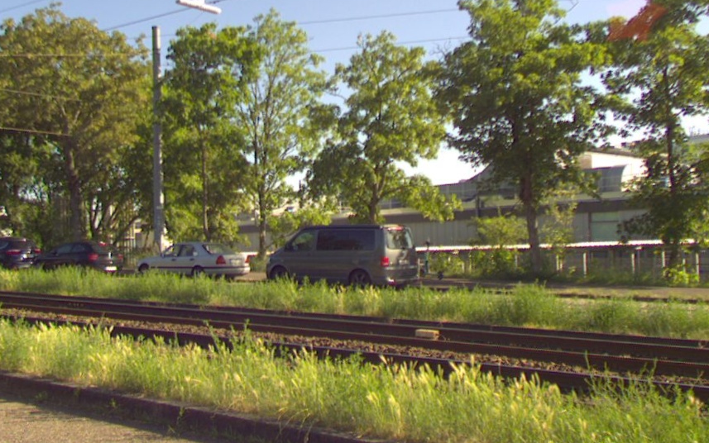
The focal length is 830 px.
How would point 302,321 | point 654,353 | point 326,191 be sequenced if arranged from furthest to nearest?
1. point 326,191
2. point 302,321
3. point 654,353

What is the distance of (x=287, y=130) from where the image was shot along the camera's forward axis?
38558mm

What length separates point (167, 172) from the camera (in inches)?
1585

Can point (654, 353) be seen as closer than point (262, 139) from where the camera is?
Yes

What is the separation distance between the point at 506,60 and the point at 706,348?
1798cm

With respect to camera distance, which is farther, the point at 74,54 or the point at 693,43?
the point at 74,54

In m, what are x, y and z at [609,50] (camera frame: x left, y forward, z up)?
(-7.64, 26.34, 5.06)

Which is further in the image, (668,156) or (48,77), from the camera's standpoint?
(48,77)

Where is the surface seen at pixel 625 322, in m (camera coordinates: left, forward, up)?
(-3.89, 12.69, -1.44)

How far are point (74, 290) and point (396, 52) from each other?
725 inches

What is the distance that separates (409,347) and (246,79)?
2781cm

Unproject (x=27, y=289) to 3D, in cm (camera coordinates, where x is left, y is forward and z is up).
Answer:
(849, 2061, -174)

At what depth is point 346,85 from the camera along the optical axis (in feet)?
114

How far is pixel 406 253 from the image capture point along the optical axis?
23.6m

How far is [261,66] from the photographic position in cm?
3739

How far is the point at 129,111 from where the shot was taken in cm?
4859

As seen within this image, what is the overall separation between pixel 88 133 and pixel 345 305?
35.9 meters

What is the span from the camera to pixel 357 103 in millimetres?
36220

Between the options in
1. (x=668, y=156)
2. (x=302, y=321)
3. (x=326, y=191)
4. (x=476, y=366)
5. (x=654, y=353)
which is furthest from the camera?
(x=326, y=191)

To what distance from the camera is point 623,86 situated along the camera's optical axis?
89.7ft

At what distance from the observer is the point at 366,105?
1349 inches

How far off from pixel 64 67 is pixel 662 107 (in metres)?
25.5

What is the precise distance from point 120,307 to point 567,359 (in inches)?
392
